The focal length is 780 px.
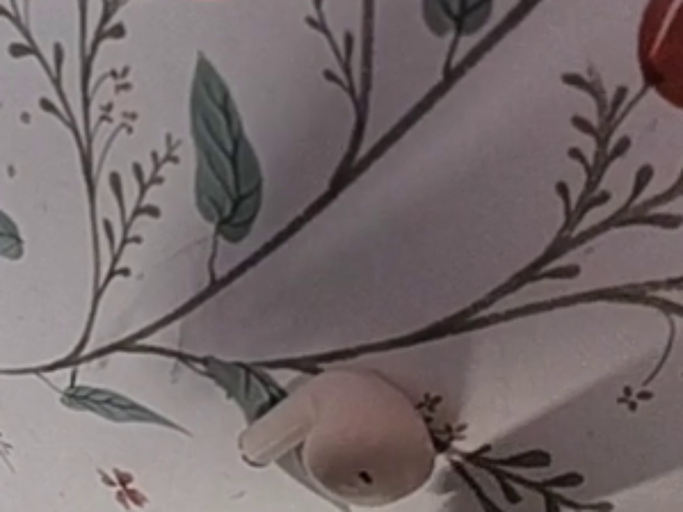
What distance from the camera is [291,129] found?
90 millimetres

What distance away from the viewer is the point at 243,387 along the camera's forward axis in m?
0.111

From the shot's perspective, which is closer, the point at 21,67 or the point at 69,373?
the point at 21,67

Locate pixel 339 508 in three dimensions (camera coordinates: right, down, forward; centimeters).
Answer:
(0.0, 3.7, 11.1)

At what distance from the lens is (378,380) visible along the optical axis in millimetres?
97

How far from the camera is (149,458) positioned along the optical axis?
5.14 inches

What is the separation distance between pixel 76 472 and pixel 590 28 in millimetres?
126

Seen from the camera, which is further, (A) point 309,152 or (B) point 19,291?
(B) point 19,291

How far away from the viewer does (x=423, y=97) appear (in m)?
0.081

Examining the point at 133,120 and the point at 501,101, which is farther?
the point at 133,120

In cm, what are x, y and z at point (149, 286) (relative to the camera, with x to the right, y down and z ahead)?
(-2.8, 0.5, 11.3)

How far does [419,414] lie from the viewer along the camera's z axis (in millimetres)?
96

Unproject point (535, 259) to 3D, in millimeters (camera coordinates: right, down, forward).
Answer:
(21, 1, 82)

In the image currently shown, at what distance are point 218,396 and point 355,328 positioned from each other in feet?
0.096

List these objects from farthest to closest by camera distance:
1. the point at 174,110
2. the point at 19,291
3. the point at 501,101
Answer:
the point at 19,291, the point at 174,110, the point at 501,101

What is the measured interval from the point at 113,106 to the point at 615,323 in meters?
0.071

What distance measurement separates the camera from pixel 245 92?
91 millimetres

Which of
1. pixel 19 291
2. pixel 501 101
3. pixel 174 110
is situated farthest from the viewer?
pixel 19 291

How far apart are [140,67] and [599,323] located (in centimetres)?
6.5

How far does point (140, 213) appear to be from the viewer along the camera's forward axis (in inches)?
4.26

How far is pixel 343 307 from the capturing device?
0.097 m
